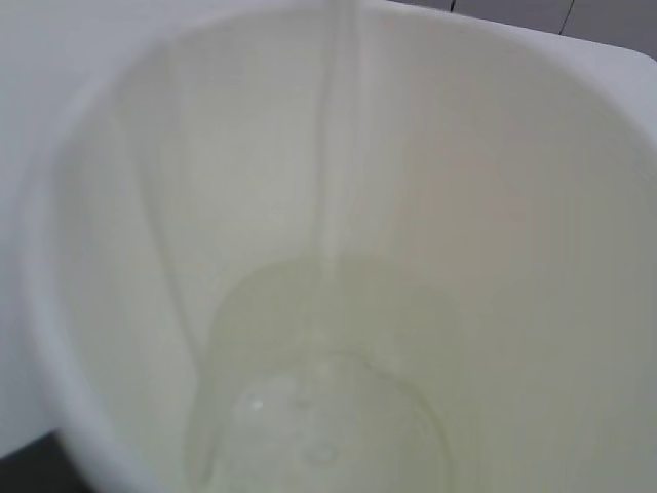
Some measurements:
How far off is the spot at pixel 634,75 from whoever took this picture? 0.420m
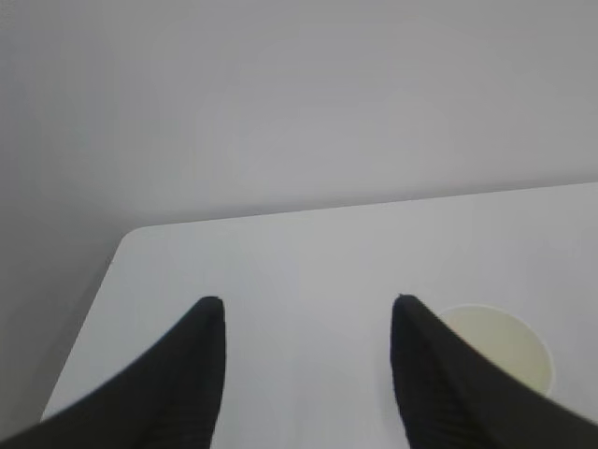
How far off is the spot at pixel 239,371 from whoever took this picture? 0.445m
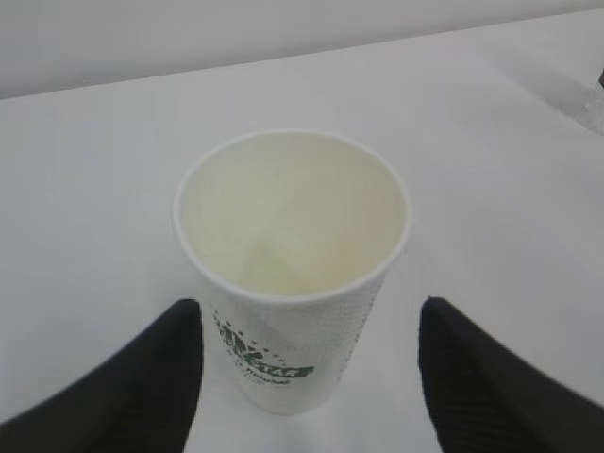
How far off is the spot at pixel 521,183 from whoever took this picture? 0.355m
